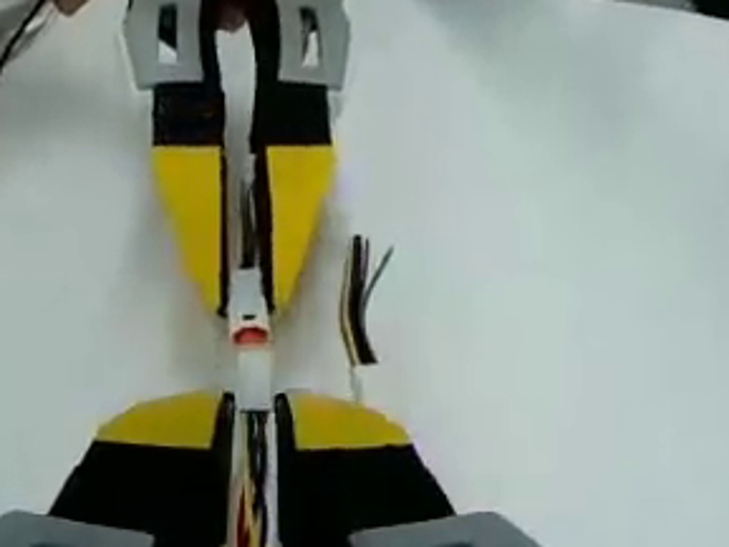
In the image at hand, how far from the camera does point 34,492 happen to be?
0.417ft

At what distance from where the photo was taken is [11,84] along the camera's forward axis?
30.6cm

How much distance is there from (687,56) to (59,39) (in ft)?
2.038

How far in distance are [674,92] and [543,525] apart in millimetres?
380

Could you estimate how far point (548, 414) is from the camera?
0.170m

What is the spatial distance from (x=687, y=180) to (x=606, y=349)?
158mm

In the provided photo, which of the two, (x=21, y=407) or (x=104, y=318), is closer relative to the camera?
(x=21, y=407)

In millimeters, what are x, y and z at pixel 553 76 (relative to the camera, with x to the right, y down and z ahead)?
(150, -139, 369)

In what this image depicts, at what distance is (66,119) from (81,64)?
0.299 ft

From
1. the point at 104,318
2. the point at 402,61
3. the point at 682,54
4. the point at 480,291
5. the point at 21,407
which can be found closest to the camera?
the point at 21,407

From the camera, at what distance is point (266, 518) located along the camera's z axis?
0.121 metres

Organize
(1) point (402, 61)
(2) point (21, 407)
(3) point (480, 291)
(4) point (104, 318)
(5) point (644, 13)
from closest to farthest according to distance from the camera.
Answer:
(2) point (21, 407)
(4) point (104, 318)
(3) point (480, 291)
(1) point (402, 61)
(5) point (644, 13)

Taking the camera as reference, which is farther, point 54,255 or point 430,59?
point 430,59

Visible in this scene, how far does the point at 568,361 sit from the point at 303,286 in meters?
0.105

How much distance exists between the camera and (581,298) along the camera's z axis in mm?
209

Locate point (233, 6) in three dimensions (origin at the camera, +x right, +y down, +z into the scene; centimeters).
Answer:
(-5.0, -10.7, 19.0)

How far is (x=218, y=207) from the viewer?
0.147 metres

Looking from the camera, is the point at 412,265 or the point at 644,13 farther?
the point at 644,13

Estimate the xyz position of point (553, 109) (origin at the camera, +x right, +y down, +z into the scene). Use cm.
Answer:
(13.1, -10.1, 33.0)

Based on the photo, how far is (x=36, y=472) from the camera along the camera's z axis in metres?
0.132

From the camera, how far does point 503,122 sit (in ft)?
1.021

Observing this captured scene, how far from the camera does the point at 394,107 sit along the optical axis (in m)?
0.312

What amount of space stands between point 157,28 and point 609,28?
501 mm
